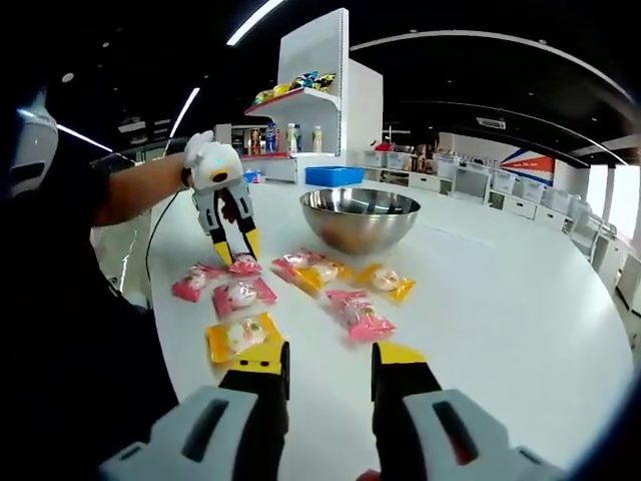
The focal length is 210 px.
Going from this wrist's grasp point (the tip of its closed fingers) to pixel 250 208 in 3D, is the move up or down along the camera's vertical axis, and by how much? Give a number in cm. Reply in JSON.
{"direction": "up", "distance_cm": 10.6}

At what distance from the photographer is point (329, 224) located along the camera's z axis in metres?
0.286

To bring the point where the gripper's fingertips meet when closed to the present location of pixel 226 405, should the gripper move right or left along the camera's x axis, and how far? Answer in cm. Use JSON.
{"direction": "left", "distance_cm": 4.3}

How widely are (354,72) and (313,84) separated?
2.206m

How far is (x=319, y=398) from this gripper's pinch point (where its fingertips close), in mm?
69

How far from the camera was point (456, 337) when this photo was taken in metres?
0.178

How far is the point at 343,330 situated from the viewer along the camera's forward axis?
0.661ft

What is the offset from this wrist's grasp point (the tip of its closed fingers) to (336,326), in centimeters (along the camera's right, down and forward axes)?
(-0.5, 3.3, 8.0)

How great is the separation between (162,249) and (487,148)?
7718 millimetres

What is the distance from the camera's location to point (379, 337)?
0.628 feet

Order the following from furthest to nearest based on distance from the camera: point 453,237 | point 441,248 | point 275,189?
point 275,189, point 453,237, point 441,248

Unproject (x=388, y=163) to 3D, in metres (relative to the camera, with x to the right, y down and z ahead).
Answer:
(0.775, -1.026, 2.602)

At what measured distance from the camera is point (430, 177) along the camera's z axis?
7.048 feet

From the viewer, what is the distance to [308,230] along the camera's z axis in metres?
0.455

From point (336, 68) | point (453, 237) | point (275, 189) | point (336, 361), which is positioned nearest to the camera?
point (336, 361)

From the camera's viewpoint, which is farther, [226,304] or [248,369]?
[226,304]

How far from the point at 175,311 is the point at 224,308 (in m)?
0.077

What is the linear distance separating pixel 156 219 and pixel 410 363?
80.5 centimetres

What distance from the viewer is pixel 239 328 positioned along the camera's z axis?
171 millimetres

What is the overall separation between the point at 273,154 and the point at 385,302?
3.432ft

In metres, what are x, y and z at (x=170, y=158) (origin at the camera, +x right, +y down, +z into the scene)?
(-0.290, -0.151, 0.284)

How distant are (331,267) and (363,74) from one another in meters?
3.537

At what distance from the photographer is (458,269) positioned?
12.12 inches

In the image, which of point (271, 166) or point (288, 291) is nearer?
point (288, 291)

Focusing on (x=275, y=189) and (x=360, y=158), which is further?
(x=360, y=158)

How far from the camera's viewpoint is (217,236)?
11.06 inches

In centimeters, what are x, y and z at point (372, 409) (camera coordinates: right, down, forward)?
(3.2, 12.7, 12.0)
